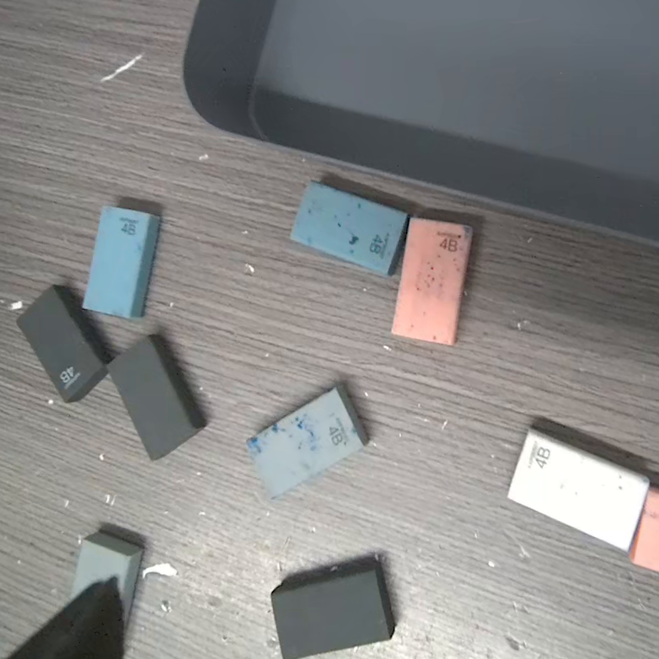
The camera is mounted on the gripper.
Direction check: does moving the storage box located at [588, 66] to the black eraser mean going left or right in the image? Answer: left
To get the storage box located at [588, 66] onto the black eraser, is the required image direction down or up? Answer: down
